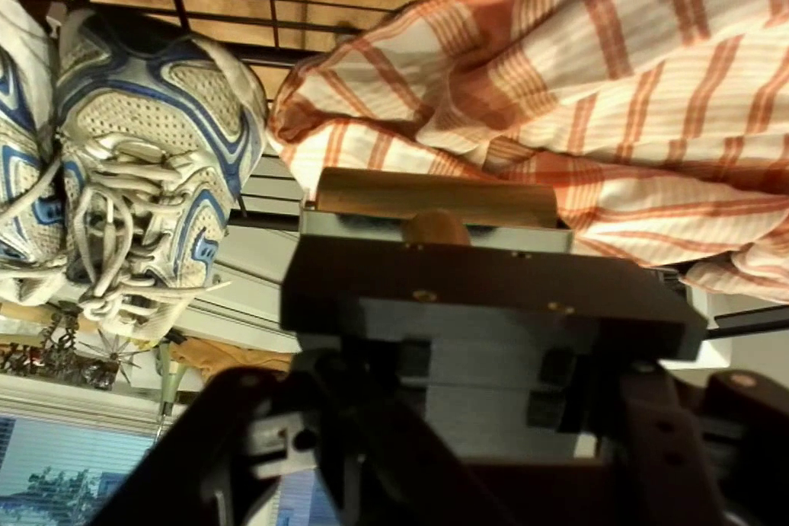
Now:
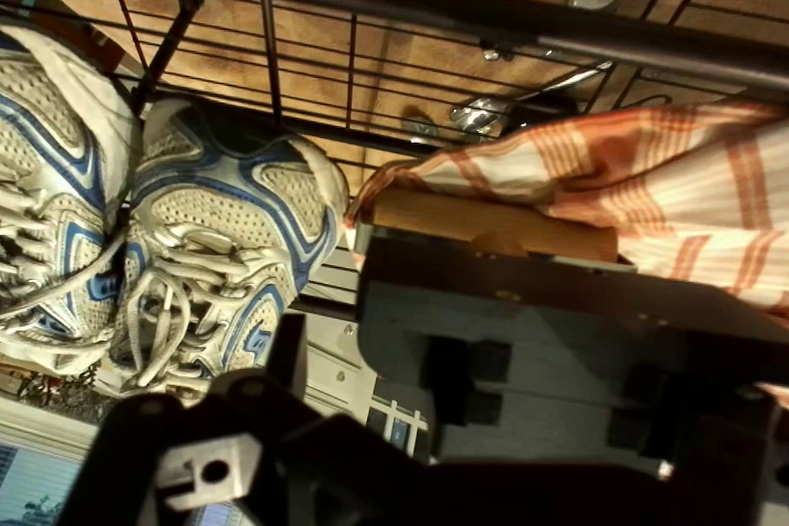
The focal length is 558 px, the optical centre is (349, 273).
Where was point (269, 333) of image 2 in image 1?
[216, 242]
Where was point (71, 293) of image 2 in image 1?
[18, 218]
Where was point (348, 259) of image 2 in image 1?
[281, 170]
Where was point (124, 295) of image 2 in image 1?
[69, 216]
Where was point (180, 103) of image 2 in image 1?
[85, 13]
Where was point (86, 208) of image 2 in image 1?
[16, 130]
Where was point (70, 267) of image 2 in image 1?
[12, 192]
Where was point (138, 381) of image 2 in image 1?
[94, 292]
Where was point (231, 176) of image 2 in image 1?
[141, 77]
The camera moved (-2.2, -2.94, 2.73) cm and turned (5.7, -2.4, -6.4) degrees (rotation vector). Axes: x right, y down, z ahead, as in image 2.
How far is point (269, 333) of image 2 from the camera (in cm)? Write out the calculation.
Same point in image 1: (216, 242)
Lens distortion: small
With the camera's turn undone = (216, 242) rotated by (-5.7, 2.4, 6.4) degrees = (242, 284)
Shift in y = 284 − 333 = -49 px
Pixels from centre = 284 − 273 = 11 px
Depth = (focal length × move down − pixels from centre × move ahead) / shift = (558 × (-2.94) − 11 × 2.73) / (-49) = (-1640.52 − 30.03) / (-49) = -1670.55 / (-49) = 34.1 cm
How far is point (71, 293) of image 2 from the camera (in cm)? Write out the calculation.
Same point in image 1: (18, 218)
Lens distortion: small
With the camera's turn undone = (18, 218) rotated by (-5.7, 2.4, 6.4) degrees = (56, 240)
Shift in y = 240 − 293 = -53 px
Pixels from centre = 240 − 273 = -33 px
Depth = (focal length × move down − pixels from centre × move ahead) / shift = (558 × (-2.94) − (-33) × 2.73) / (-53) = (-1640.52 − (-90.09)) / (-53) = -1550.43 / (-53) = 29.3 cm
